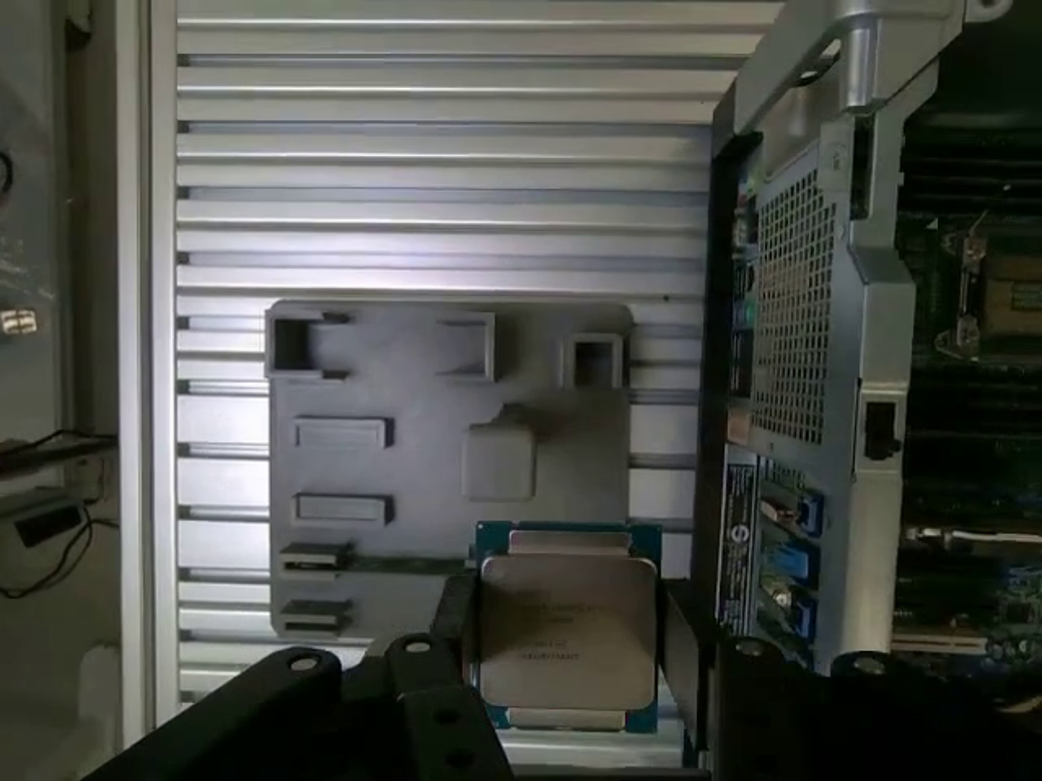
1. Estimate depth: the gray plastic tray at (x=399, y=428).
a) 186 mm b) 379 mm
b) 379 mm
